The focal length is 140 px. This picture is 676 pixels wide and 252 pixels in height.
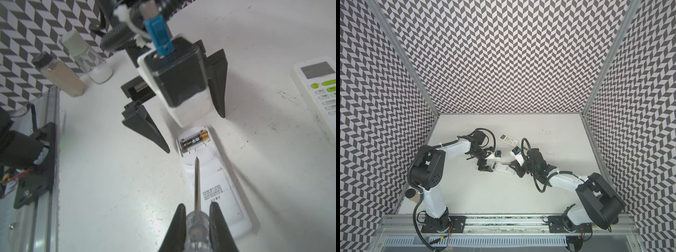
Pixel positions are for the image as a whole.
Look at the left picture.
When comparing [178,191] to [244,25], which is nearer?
[178,191]

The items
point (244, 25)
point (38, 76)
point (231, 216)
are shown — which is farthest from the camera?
point (38, 76)

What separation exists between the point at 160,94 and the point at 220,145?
145 millimetres

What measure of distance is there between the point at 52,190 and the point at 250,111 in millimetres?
387

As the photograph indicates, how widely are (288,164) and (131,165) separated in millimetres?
235

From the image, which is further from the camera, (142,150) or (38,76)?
(38,76)

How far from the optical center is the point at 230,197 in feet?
0.501

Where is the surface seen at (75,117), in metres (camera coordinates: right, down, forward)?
(-0.234, -0.016, 0.419)

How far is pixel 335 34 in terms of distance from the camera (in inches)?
8.56

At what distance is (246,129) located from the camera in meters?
0.194

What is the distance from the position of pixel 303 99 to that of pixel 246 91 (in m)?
0.085

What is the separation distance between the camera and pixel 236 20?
1.214ft

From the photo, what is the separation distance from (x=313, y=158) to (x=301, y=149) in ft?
0.050

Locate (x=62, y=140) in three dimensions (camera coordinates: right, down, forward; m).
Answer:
(-0.241, 0.034, 0.383)

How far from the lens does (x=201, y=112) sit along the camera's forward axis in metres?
0.099

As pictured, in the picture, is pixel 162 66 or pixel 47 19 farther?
pixel 47 19

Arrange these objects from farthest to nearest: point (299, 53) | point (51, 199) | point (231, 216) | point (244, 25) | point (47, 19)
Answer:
point (47, 19) > point (244, 25) > point (51, 199) > point (299, 53) > point (231, 216)

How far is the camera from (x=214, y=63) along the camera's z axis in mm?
158

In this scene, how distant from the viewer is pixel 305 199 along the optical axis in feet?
0.407

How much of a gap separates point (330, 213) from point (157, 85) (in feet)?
0.656

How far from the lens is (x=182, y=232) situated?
0.215 feet

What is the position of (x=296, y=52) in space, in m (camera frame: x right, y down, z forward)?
(0.243, -0.132, 0.231)

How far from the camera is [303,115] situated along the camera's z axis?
0.555ft
